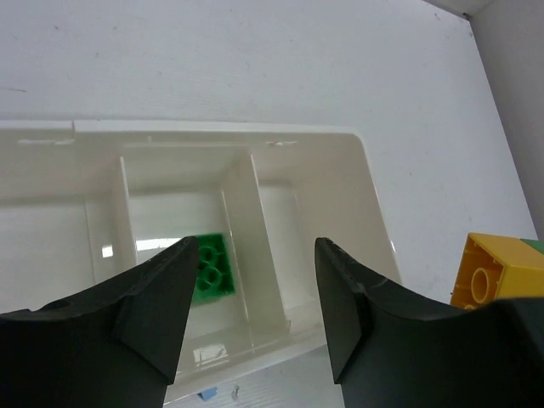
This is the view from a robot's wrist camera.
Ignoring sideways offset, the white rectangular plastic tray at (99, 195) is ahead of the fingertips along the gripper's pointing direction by 8.0 cm.
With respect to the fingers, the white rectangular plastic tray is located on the left.
